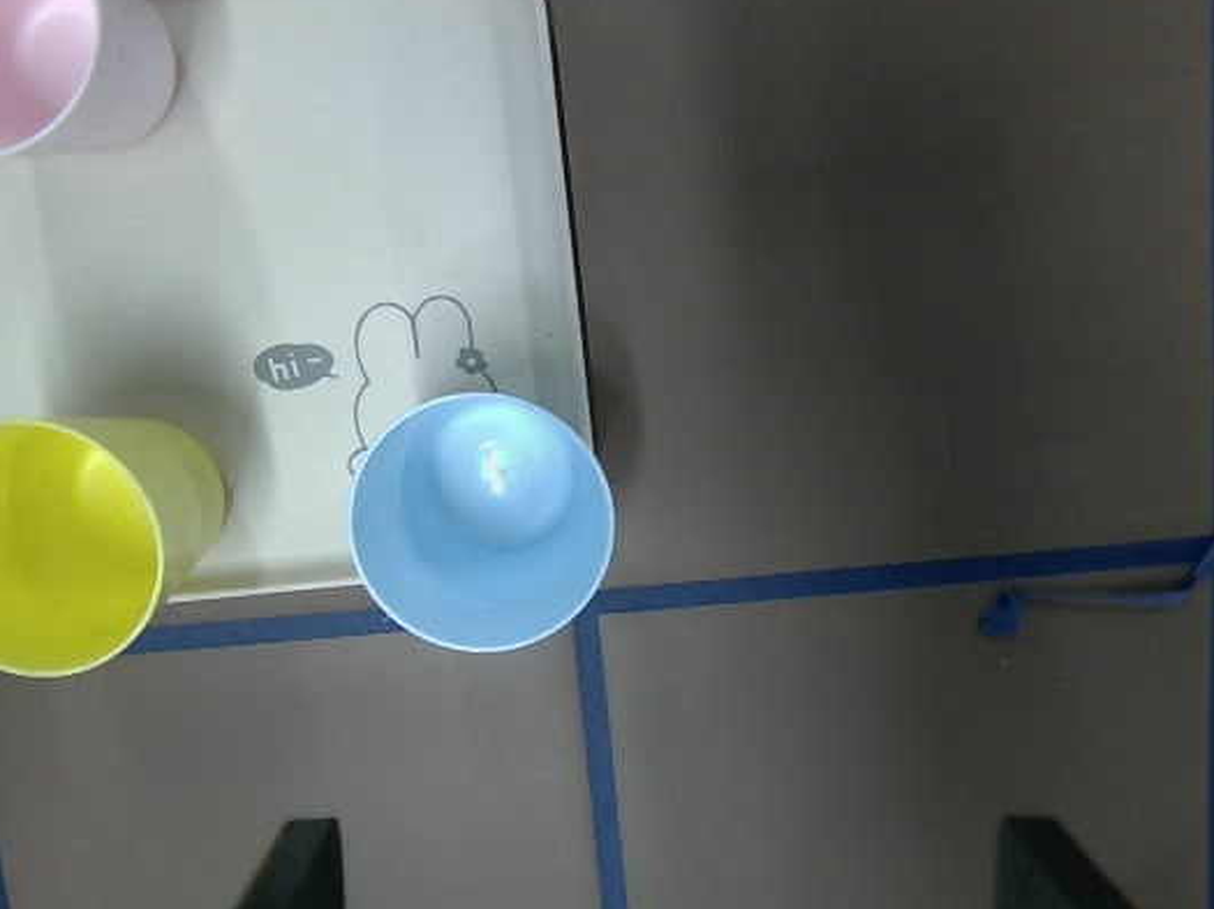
Should I advise someone starting from the yellow cup at (31, 547) to search to the right in the image for the blue cup at (479, 523)? yes
Suppose a toy car drives from the yellow cup at (31, 547) straight to the photo's left side. Does it have to cross the middle of the photo? no
